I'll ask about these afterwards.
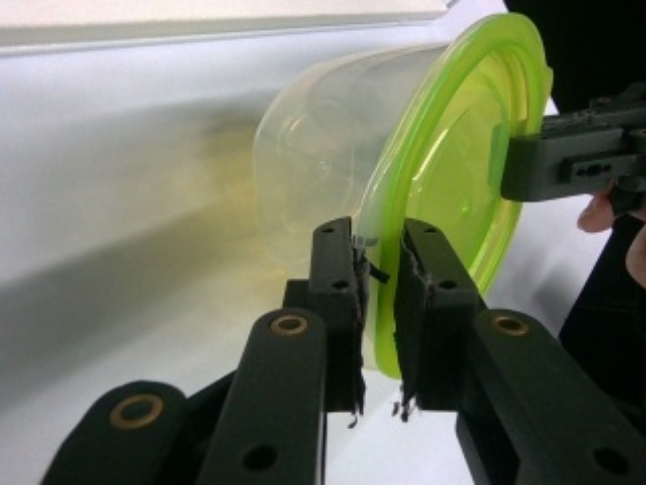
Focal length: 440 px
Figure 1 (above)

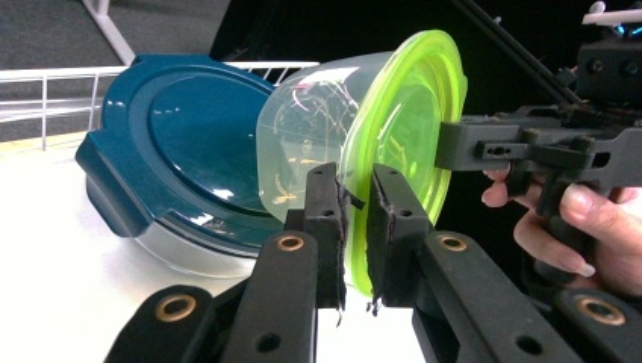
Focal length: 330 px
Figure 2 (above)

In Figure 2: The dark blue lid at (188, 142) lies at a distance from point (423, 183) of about 0.13 m.
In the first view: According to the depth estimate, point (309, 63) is 0.23 m from the camera.
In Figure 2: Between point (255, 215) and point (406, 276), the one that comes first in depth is point (406, 276).
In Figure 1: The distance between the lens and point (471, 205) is 0.17 m.
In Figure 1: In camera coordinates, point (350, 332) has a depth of 0.08 m.
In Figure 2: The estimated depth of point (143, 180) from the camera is 0.14 m.
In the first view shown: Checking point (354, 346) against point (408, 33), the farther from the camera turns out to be point (408, 33).
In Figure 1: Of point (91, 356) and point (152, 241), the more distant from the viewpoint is point (152, 241).
